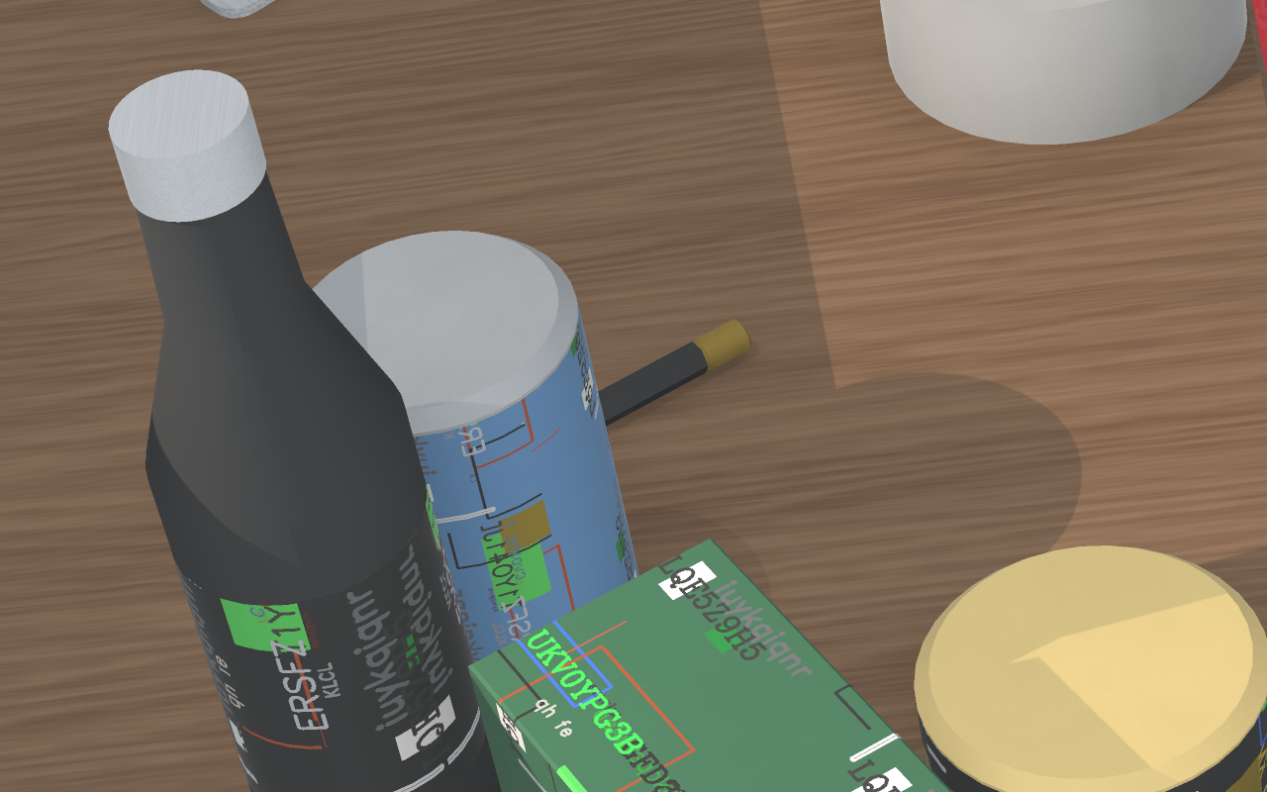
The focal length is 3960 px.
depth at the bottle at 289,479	34.0 inches
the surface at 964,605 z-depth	37.9 inches
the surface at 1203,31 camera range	44.8 inches
